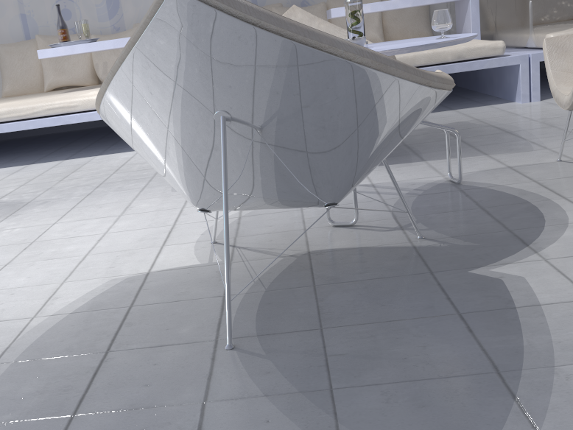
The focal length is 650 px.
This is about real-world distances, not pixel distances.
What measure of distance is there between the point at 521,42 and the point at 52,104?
3.08 metres

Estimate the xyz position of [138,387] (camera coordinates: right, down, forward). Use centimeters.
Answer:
(-29, 33, 125)

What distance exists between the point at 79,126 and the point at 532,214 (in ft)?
16.6

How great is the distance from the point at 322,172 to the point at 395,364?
47 cm

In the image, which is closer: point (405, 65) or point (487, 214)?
point (405, 65)

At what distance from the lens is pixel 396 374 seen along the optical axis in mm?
1194

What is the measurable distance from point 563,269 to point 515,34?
3189 mm

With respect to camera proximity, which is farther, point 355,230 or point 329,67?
point 355,230

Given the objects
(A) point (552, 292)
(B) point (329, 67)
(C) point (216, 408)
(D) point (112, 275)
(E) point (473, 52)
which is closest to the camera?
(C) point (216, 408)

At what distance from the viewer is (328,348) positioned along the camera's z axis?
1.32m

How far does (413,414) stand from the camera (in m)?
1.07

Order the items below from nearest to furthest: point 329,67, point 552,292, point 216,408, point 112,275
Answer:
point 216,408, point 329,67, point 552,292, point 112,275

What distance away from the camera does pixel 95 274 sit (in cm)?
194

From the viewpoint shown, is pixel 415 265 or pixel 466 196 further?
pixel 466 196

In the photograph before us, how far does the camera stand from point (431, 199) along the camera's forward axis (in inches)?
90.2

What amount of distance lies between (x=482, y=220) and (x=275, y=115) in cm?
91

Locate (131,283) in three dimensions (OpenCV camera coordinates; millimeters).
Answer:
(-438, 194, 1823)

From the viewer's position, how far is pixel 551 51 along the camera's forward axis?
252 cm

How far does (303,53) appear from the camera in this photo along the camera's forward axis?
1.26 m

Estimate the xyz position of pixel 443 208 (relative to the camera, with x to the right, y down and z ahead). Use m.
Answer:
(0.51, -0.02, 2.17)

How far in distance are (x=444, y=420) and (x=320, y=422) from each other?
0.64 feet

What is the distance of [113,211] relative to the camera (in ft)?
8.88

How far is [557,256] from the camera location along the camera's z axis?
165cm
